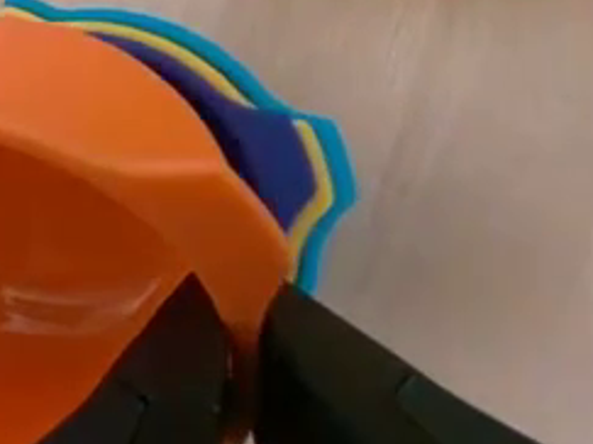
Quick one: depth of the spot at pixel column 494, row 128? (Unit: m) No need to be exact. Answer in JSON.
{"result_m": 0.20}
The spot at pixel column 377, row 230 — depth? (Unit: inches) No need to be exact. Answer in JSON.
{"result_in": 8}
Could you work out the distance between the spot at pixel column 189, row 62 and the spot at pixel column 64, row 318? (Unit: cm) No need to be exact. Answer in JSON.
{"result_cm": 5}
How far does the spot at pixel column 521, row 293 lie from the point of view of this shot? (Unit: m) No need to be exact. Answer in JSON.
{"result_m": 0.20}
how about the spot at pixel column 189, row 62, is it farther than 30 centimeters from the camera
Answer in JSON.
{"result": false}
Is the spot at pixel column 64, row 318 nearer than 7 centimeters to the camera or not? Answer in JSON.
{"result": false}
